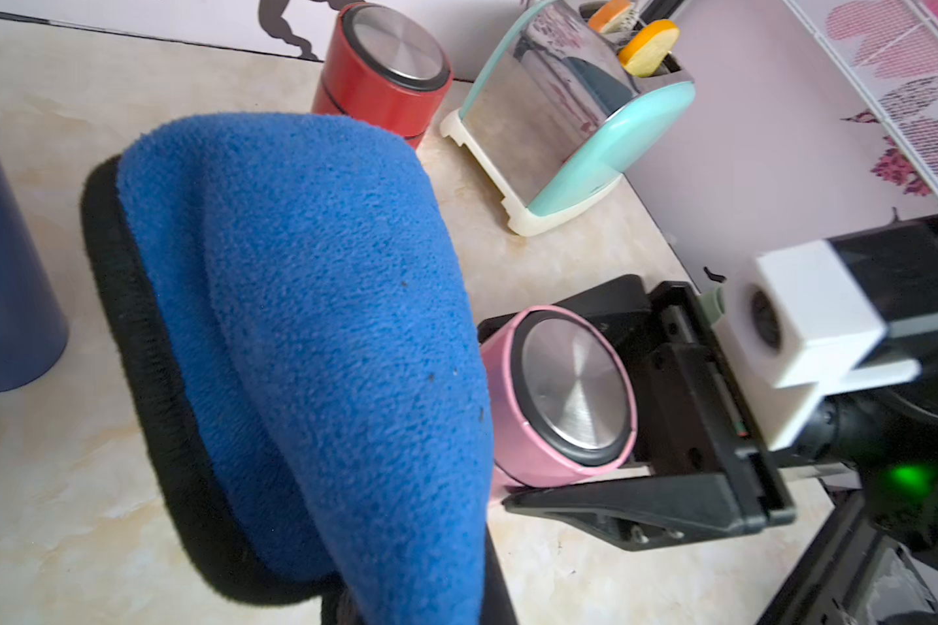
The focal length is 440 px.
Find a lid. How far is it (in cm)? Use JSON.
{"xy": [388, 38], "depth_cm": 21.9}
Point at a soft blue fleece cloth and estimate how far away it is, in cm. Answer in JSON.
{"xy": [287, 226], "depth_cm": 7.7}
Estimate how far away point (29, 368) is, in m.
0.259
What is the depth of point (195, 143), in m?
0.085
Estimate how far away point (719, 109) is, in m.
0.680
